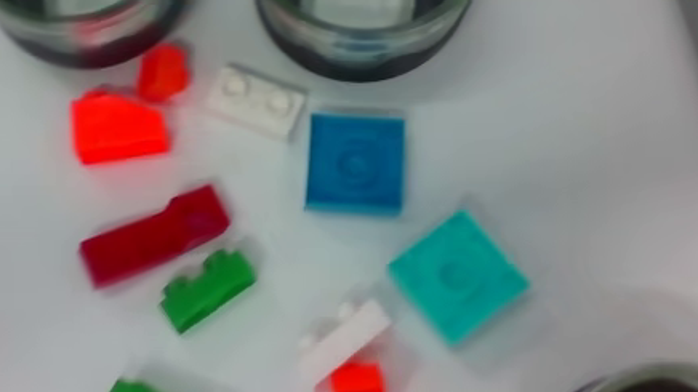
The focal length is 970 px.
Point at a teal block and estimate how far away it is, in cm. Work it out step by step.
Position in the image: (458, 276)
Opposite edges: (425, 236), (490, 319)
Size in the image = sqrt((490 - 425)**2 + (319 - 236)**2) = 105 px
Physical size ~ 3.2 cm
Distance = focal length * physical size / size in the image = 970 * 3.2 / 105 = 29.6 cm
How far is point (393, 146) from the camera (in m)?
0.326
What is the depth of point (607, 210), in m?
0.322
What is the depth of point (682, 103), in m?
0.336
